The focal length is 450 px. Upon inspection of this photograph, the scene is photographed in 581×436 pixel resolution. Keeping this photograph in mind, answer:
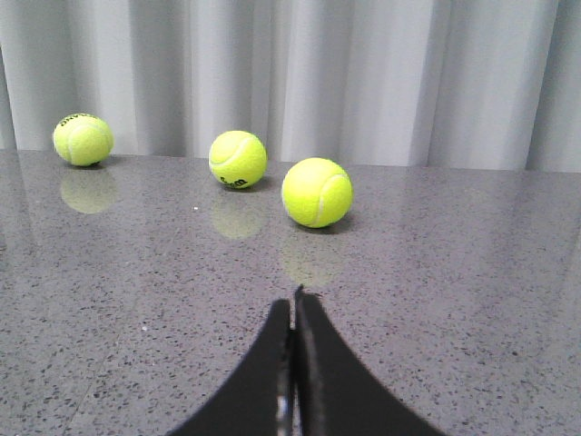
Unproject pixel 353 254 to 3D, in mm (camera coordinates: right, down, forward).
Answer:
(56, 40, 381)

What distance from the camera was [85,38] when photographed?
2.005 ft

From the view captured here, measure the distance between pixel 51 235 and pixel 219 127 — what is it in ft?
1.028

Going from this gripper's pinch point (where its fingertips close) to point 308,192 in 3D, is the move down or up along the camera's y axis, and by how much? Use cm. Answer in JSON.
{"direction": "up", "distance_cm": 4.6}

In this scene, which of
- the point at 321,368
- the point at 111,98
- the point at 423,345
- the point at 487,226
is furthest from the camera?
the point at 111,98

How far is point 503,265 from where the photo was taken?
0.377 m

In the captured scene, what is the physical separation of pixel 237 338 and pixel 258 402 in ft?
0.681

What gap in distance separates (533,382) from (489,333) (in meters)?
0.043

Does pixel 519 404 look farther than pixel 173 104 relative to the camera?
No

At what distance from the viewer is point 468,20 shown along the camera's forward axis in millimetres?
603

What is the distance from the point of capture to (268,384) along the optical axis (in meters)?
0.075

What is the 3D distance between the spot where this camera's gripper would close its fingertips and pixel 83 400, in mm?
160

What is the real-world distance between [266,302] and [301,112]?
0.377m

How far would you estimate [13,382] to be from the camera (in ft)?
0.752

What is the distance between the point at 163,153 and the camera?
0.671m

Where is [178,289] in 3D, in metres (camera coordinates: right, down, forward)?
(-0.078, 0.058, 0.318)

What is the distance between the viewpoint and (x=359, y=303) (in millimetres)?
311

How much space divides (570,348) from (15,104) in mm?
687

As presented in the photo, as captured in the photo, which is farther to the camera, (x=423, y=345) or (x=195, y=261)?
(x=195, y=261)

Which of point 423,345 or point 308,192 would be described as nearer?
point 423,345

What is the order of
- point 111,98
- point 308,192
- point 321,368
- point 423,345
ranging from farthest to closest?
1. point 111,98
2. point 308,192
3. point 423,345
4. point 321,368

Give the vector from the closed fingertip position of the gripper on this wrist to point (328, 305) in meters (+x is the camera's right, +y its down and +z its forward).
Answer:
(0.025, 0.035, 0.191)

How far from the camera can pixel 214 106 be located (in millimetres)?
640

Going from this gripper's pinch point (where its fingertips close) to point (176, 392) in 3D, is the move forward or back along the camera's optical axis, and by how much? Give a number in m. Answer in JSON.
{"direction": "forward", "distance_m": 0.111}

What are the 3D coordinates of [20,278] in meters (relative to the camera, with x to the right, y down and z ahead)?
(-0.191, 0.051, 0.322)

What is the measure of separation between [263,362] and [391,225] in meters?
0.379

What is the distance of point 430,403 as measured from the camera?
229mm
